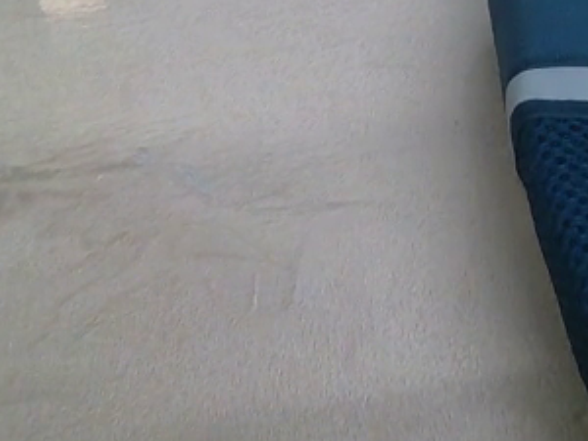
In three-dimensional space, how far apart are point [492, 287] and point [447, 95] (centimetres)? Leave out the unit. 6.9
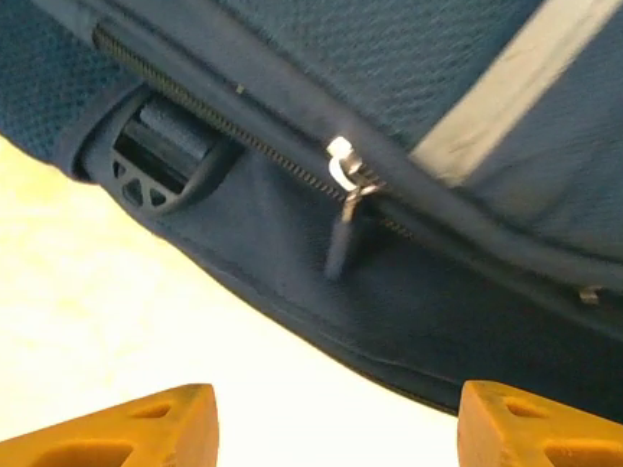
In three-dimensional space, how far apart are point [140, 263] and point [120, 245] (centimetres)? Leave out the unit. 1.1
